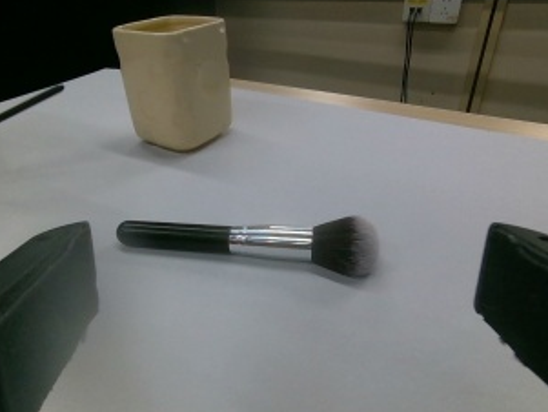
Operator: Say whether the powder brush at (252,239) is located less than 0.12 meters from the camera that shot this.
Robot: Nope
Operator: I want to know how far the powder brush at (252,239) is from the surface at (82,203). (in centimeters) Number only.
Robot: 15.6
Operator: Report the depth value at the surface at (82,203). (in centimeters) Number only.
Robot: 30.6
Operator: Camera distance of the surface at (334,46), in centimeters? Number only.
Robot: 149.3
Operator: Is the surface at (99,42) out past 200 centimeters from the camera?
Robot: Nope
